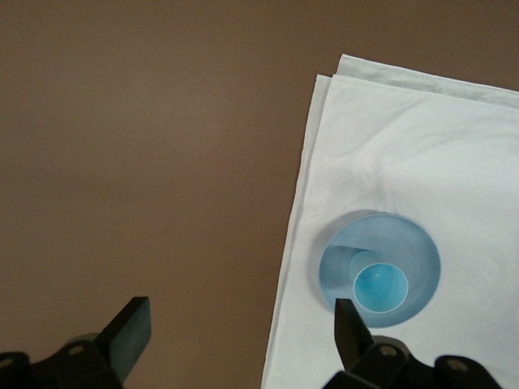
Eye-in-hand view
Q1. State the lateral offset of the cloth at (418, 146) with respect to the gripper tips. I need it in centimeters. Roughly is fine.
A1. right: 26 cm

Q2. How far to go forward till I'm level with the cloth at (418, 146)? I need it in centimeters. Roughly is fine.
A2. 34 cm

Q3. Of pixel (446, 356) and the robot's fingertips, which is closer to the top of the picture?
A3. the robot's fingertips

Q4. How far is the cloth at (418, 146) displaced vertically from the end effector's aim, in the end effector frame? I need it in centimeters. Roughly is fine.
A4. up: 11 cm

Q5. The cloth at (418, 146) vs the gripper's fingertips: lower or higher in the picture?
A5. higher

